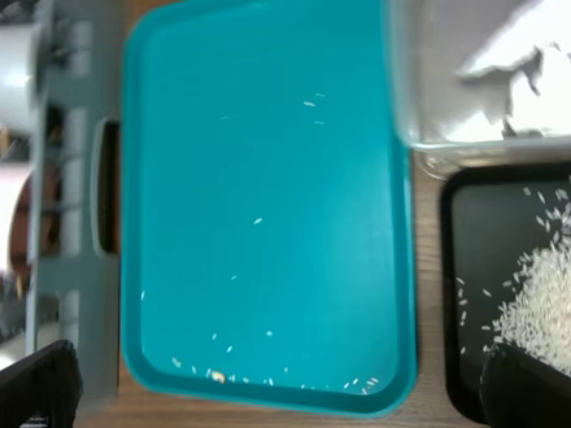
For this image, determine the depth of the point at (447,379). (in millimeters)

Approximately 345 millimeters.

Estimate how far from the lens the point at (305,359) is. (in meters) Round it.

Roughly 0.39 meters.

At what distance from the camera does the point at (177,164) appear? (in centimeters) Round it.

The point at (177,164) sits about 45 centimeters away.

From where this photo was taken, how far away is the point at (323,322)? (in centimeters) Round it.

Roughly 38 centimeters.

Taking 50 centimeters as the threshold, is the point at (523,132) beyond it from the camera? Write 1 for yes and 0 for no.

0

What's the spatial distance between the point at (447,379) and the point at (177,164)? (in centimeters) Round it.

I get 33 centimeters.

